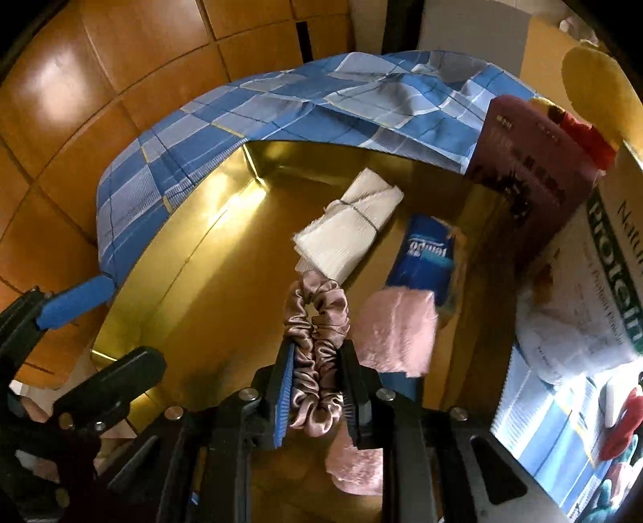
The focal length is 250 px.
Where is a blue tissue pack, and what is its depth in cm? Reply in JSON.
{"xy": [428, 258], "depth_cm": 15.5}
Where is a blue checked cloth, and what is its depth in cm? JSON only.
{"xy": [193, 133], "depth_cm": 40.0}
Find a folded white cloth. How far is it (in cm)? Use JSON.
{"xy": [354, 229], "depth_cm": 17.7}
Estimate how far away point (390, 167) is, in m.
0.195
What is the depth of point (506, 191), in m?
0.155
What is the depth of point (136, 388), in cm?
7.0
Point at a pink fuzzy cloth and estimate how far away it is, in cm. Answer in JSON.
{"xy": [398, 330], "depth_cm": 13.0}
